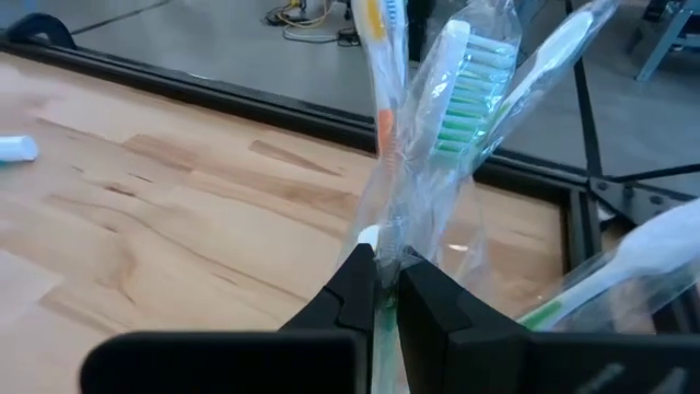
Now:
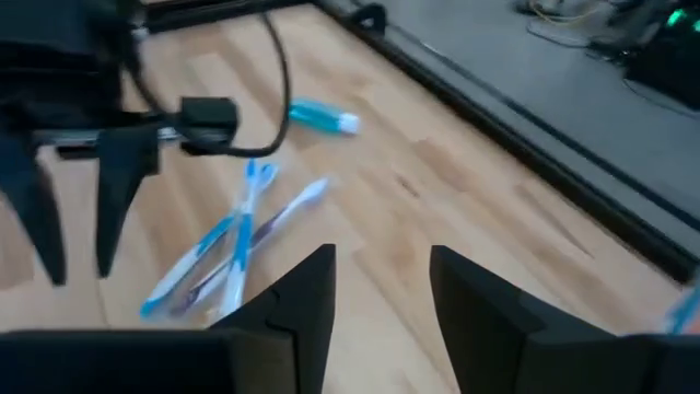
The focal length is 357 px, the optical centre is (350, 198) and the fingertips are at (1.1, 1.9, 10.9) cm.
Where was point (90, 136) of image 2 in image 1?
out of view
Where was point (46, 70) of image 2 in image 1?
out of view
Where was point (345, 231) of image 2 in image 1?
[26, 277]
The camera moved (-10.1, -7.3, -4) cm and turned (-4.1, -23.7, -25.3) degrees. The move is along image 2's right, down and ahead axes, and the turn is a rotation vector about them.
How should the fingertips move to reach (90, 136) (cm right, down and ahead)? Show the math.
Match in image 1: out of view, so can't triangulate
Depth ~ 20.1 cm
Right of the camera ~ -14.8 cm
Down from the camera ~ -3.6 cm
Offset = (right, down, depth) - fingertips = (-14.8, -3.6, 20.1) - (1.1, 1.9, 10.9) = (-15.9, -5.5, 9.2) cm
Between the fingers? no
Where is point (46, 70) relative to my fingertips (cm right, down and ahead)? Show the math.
Match in image 1: out of view, so can't triangulate
Depth ~ 17.9 cm
Right of the camera ~ -15.4 cm
Down from the camera ~ -6.5 cm
Offset = (right, down, depth) - fingertips = (-15.4, -6.5, 17.9) - (1.1, 1.9, 10.9) = (-16.5, -8.4, 7.0) cm
Between the fingers? no
